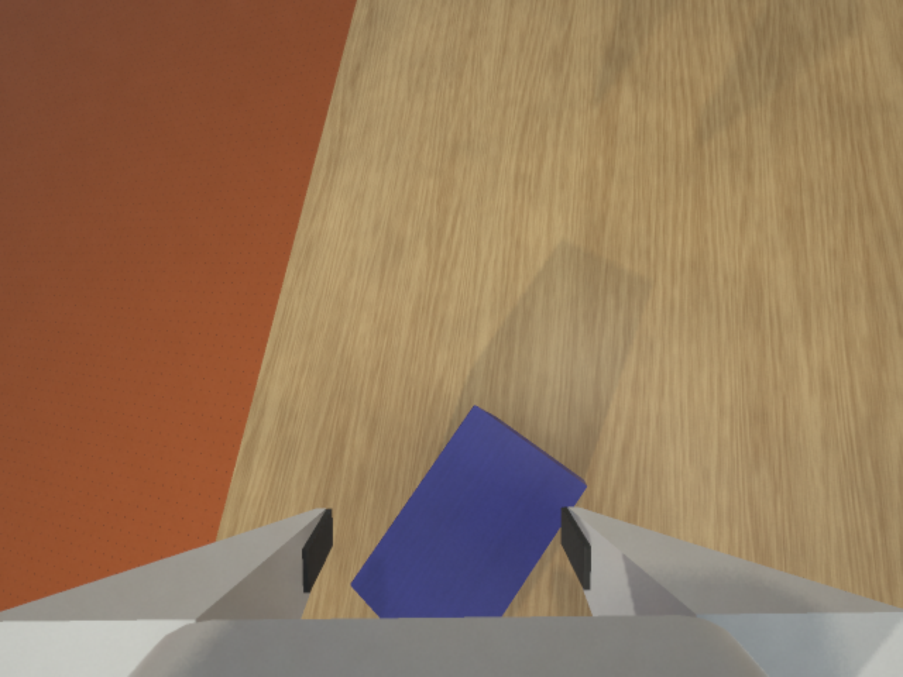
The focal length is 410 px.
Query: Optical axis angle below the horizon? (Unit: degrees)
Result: 67°.
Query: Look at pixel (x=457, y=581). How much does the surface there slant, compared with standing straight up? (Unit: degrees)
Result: 90°.
